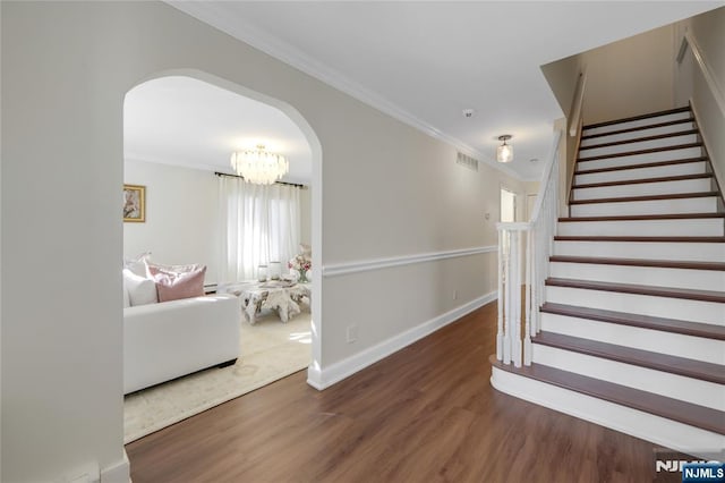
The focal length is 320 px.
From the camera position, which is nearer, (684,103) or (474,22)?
(474,22)

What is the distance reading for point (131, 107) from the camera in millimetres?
3094

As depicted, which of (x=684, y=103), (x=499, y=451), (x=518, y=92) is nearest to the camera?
(x=499, y=451)

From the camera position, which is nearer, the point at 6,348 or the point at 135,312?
the point at 6,348

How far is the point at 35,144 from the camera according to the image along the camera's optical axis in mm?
1226

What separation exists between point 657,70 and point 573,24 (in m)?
4.35

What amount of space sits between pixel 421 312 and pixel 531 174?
171 inches

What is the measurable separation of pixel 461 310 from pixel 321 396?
2619 mm

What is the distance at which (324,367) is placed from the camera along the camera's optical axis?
2416mm

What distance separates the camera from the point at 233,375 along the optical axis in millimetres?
2605

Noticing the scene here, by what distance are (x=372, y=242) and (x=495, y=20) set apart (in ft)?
5.82

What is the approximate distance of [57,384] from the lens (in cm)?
128

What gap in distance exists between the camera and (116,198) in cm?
142

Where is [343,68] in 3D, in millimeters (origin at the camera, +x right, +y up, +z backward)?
(-139, 1286, -2375)

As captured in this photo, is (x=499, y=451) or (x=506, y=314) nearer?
(x=499, y=451)

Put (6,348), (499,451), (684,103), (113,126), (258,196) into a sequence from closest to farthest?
(6,348) → (113,126) → (499,451) → (684,103) → (258,196)

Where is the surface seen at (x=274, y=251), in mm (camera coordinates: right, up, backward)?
(-1871, -205, -6801)

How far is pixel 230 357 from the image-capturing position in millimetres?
2770

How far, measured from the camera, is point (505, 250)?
2518mm

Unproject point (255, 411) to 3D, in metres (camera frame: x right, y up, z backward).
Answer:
(-0.70, -1.11, -2.09)

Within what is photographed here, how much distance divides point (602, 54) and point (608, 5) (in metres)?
4.47

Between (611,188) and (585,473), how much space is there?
282cm

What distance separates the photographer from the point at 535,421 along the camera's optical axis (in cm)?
197
